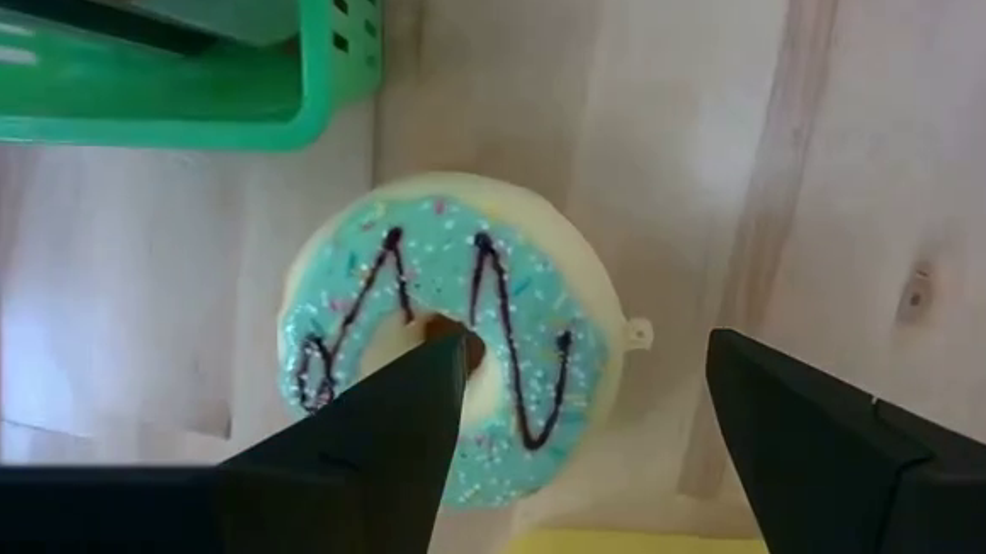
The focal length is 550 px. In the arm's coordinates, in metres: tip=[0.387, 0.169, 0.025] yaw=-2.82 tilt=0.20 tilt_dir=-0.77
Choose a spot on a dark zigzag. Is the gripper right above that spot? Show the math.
Dark zigzag: pixel (512, 352)
Going straight down, the gripper lands at: (591, 335)
Gap right in the image ≈ -0.017 m
Gap up in the image ≈ -0.004 m
Image right, in the arm's axes = (cos(yaw), sin(yaw)) = (cos(-2.82), sin(-2.82)) = (-0.949, -0.316)
Image up, in the arm's axes = (-sin(yaw), cos(yaw)) = (0.316, -0.949)
Move = gap right * image right + gap up * image up = -0.017 * (-0.949, -0.316) + (-0.004) * (0.316, -0.949) = (0.015, 0.009) m
New position = tip + move = (0.387, 0.169) + (0.015, 0.009) = (0.402, 0.178) m
Length of the move = sqrt(0.015^2 + 0.009^2) = 0.017 m
Lined up (within 0.02 m)? 0.017 < 0.02, so yes
